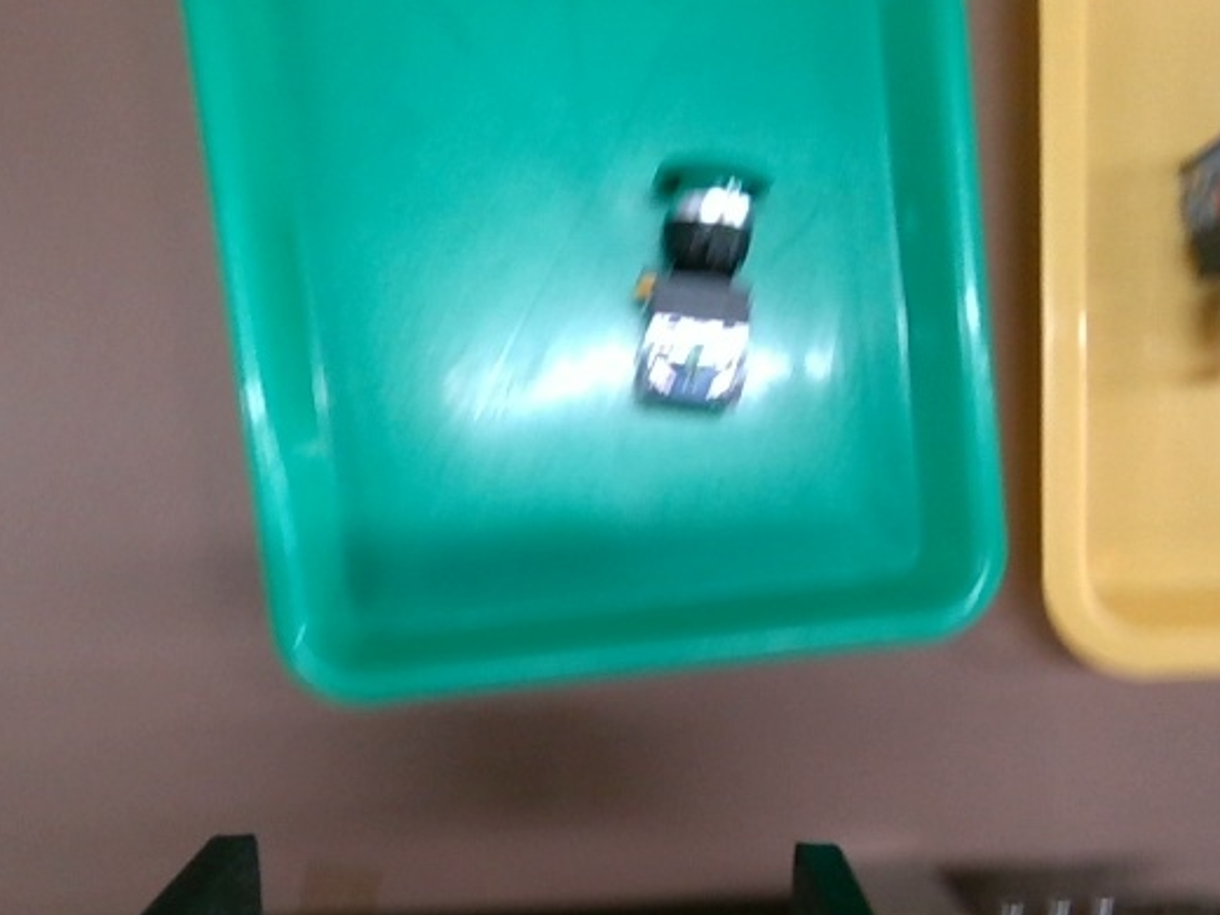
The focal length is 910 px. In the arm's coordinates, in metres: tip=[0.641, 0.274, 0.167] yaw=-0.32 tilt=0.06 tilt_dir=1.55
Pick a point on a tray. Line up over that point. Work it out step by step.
Tray: pixel (355, 606)
Spot straight below the gripper: (567, 685)
Error right in the image ≈ -0.078 m
Error up in the image ≈ 0.026 m
Image right, in the arm's axes = (cos(yaw), sin(yaw)) = (cos(-0.32), sin(-0.32)) = (0.949, -0.315)
Image up, in the arm's axes = (-sin(yaw), cos(yaw)) = (0.315, 0.949)
Move = error right × image right + error up × image up = -0.078 × (0.949, -0.315) + 0.026 × (0.315, 0.949) = (-0.066, 0.049) m
New position = tip + move = (0.641, 0.274) + (-0.066, 0.049) = (0.575, 0.323) m
Length of the move = √((-0.066)² + 0.049²) = 0.082 m
Lined up already (within 0.02 m)? 0.082 ≥ 0.02, so no
